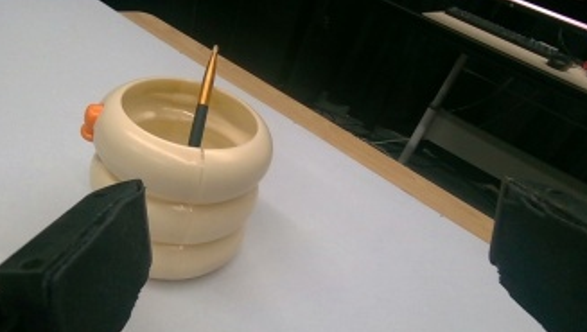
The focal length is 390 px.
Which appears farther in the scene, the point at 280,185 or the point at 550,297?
the point at 280,185

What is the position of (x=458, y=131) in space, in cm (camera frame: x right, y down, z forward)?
(71.3, -14.7, 169.8)

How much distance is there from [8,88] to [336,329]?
1.151 feet

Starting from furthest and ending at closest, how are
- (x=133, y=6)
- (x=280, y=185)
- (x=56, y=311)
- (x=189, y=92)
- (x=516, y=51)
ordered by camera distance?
(x=133, y=6) → (x=516, y=51) → (x=280, y=185) → (x=189, y=92) → (x=56, y=311)

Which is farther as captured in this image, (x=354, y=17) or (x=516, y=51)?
(x=354, y=17)

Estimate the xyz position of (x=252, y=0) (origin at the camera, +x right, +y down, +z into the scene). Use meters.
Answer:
(-0.170, -0.677, 1.600)

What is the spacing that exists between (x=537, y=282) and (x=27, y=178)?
0.308 meters

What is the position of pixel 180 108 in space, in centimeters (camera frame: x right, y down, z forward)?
(-7.8, -4.0, 26.8)

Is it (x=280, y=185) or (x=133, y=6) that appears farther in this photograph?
(x=133, y=6)

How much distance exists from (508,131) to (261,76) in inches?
45.46

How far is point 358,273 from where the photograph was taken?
309mm

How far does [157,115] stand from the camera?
262 millimetres

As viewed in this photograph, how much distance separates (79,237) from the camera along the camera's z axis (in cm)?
6.6

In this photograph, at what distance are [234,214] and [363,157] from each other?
0.315m

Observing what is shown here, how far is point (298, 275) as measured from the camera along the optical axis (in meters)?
0.286

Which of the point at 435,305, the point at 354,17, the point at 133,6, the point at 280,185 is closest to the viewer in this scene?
the point at 435,305

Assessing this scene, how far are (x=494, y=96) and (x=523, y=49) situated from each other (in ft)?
1.566

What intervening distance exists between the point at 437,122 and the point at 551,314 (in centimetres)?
177.2

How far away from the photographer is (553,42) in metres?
1.440

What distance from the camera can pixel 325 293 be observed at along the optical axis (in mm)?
281

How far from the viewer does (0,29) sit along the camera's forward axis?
1.398 ft

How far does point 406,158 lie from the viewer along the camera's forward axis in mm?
1839

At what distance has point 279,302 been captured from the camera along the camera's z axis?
0.262 meters
